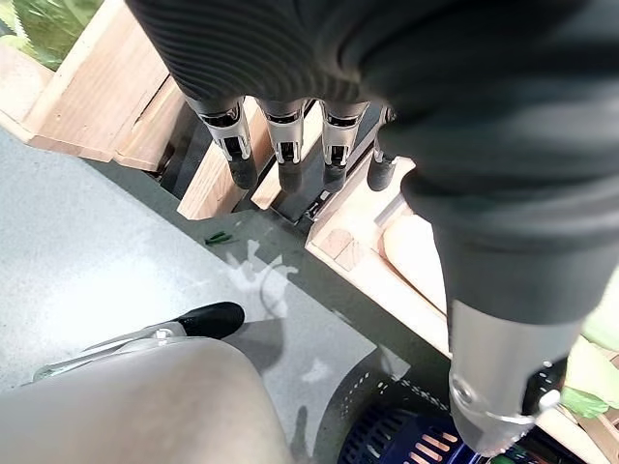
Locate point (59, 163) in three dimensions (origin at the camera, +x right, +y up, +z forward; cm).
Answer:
(-52.3, 17.6, 61.7)

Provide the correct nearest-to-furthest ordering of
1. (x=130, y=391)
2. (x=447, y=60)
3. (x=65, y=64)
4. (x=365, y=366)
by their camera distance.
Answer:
(x=447, y=60) < (x=130, y=391) < (x=65, y=64) < (x=365, y=366)

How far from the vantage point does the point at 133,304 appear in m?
0.621

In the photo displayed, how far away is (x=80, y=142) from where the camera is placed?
0.241m

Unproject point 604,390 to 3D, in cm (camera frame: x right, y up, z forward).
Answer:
(33.0, -16.1, 34.3)

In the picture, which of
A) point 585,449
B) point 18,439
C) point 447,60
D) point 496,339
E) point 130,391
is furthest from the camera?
point 585,449

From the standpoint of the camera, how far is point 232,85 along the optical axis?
8.1 centimetres

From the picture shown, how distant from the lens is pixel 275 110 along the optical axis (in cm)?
12.4

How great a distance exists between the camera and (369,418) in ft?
2.030

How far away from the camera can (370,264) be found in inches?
12.23

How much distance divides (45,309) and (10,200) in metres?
0.224

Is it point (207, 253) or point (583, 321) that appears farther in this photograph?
point (207, 253)

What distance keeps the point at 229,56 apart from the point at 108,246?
68.7 centimetres

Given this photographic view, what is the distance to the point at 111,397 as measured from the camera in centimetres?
15.2

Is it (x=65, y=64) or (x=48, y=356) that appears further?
(x=48, y=356)

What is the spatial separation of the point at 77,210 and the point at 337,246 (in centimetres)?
60.0

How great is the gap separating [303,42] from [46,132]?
242mm

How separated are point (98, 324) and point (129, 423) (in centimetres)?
58.3

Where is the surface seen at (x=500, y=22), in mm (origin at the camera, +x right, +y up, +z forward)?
(25, 31, 41)

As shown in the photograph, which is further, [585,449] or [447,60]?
[585,449]

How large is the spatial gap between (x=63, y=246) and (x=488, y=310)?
75.9 centimetres

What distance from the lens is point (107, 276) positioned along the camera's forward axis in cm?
61.5

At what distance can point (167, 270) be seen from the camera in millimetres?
647
